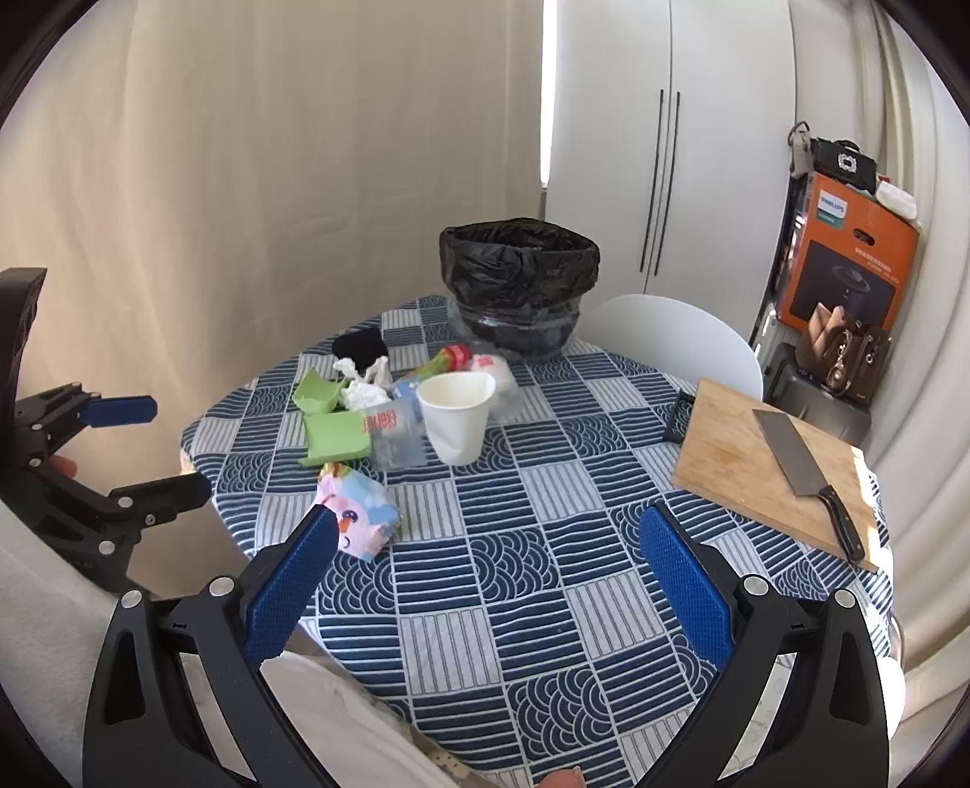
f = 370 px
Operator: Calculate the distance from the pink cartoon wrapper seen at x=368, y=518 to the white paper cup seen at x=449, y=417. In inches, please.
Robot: roughly 4.9 in
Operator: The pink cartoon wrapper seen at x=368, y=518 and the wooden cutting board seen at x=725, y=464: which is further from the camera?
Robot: the wooden cutting board
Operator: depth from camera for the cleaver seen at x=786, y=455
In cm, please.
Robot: roughly 38.5 cm
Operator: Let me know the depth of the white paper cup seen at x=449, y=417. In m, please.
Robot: roughly 0.365 m
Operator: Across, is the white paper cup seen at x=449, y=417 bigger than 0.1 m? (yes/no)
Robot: no
